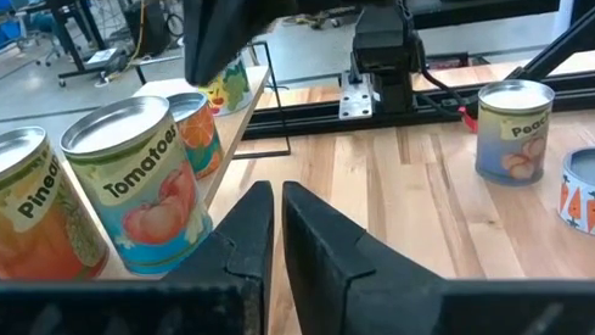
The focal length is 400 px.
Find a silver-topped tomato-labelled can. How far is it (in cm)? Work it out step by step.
Position in the image: (514, 100)
Edges: (513, 184), (517, 81)
Size in pixels = √((517 − 513)² + (184 − 81)²) = 103 px
Physical size ≈ 11.5 cm
Depth = focal length × physical size / size in pixels = 400 × 11.5 / 103 = 44.7 cm
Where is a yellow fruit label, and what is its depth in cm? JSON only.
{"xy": [520, 127], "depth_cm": 40.3}
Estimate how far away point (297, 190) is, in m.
0.097
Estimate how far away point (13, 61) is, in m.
5.245
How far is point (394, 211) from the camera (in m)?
0.449
